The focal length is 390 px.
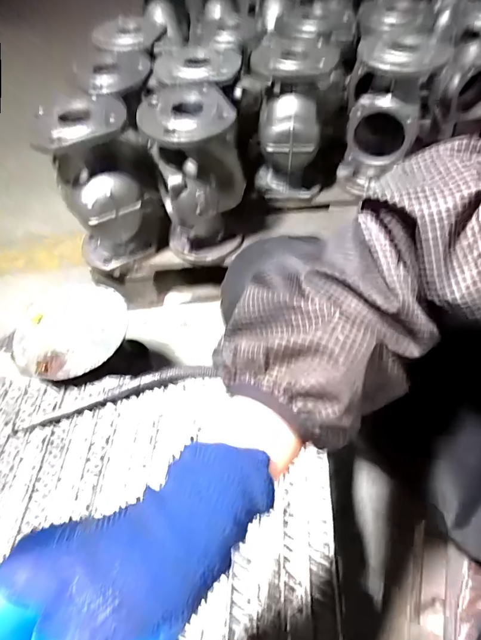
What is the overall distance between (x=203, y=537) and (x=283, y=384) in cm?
7.7

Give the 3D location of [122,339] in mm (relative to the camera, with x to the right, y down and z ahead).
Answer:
(-175, 29, 570)

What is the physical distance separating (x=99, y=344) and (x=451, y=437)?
1.479 feet

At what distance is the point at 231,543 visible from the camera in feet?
0.552

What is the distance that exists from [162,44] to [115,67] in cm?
25.9

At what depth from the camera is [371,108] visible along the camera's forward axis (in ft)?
2.529

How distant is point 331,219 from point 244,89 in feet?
1.106

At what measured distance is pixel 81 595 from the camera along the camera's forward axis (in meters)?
0.144

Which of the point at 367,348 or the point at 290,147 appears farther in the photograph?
the point at 290,147

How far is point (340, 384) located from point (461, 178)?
0.113m

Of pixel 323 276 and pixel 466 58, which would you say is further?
pixel 466 58

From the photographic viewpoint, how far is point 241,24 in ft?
2.644

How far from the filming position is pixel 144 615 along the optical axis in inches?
5.71

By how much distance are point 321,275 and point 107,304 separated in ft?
1.524

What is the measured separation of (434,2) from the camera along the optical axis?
992mm

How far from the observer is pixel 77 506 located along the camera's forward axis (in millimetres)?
478

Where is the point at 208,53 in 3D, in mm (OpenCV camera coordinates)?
(-58, -484, 699)

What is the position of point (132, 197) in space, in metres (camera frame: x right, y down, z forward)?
(-0.188, -0.214, 0.671)

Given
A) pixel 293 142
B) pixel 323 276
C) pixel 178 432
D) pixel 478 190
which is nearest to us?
pixel 478 190

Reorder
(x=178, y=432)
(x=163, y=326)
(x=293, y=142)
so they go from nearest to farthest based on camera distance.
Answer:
(x=178, y=432), (x=293, y=142), (x=163, y=326)

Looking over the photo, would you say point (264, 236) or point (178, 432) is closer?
point (178, 432)

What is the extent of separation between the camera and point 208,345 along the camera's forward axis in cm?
85.3

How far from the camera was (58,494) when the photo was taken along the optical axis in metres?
0.488
